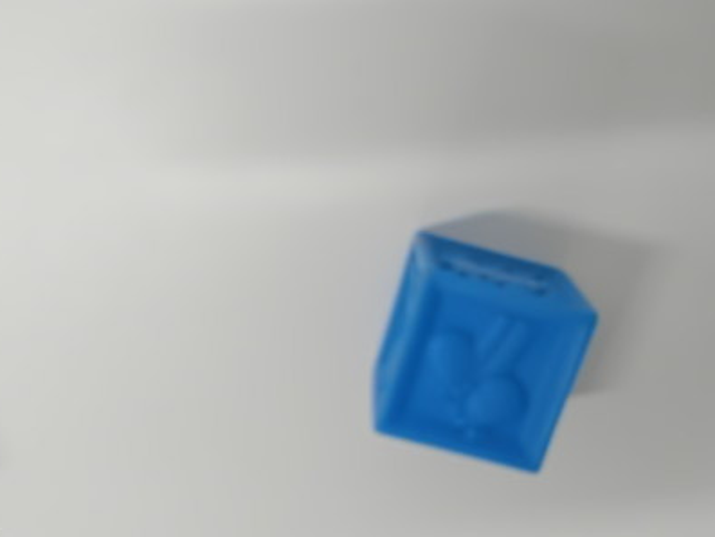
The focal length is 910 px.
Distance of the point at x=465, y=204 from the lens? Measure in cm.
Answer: 30.8 centimetres
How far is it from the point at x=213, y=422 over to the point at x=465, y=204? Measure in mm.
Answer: 119 millimetres
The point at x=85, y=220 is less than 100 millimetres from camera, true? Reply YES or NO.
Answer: NO
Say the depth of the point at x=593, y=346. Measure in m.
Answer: 0.319 metres
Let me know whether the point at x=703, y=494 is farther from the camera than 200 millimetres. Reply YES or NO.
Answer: YES
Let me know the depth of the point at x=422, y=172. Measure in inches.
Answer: 12.0 inches
